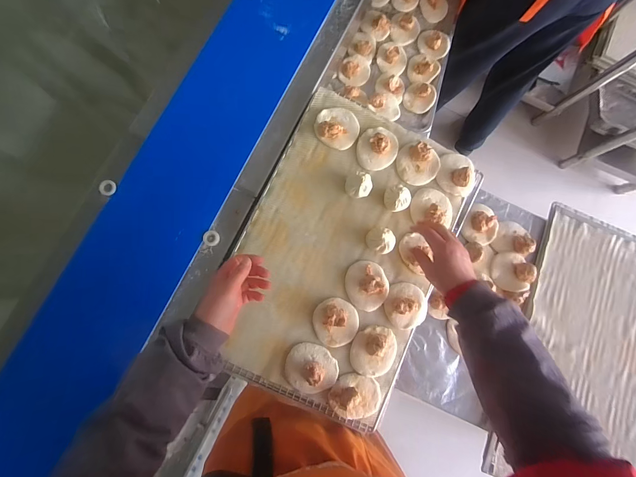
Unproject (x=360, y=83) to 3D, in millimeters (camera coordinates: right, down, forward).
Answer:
(121, -445, 874)

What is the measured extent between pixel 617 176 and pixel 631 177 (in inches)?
2.30

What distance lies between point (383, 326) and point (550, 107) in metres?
1.590

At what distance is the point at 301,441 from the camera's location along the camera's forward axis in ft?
1.706

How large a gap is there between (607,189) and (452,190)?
1.684 meters

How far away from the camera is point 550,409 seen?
351 millimetres

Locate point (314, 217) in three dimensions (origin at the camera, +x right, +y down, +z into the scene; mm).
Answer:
(-7, -44, 634)

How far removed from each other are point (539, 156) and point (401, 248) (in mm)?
1552

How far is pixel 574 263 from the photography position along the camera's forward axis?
0.708 meters

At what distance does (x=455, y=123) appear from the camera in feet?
5.140

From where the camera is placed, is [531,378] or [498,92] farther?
[498,92]

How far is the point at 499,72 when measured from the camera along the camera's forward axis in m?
1.176

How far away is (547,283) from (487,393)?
1.365ft

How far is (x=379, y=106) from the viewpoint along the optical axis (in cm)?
84.5

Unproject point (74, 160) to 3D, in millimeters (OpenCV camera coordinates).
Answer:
(-1139, -365, 1426)

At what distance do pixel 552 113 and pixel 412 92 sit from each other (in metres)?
1.139

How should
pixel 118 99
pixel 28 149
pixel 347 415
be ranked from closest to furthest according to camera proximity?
pixel 347 415
pixel 28 149
pixel 118 99

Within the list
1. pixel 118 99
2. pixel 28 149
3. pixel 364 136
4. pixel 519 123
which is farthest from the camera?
pixel 519 123

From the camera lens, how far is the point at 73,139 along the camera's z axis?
1378 mm

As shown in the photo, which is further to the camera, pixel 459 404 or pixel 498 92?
pixel 498 92

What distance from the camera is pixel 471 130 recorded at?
1401mm

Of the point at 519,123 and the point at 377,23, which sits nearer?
the point at 377,23

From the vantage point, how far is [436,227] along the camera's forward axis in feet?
1.711
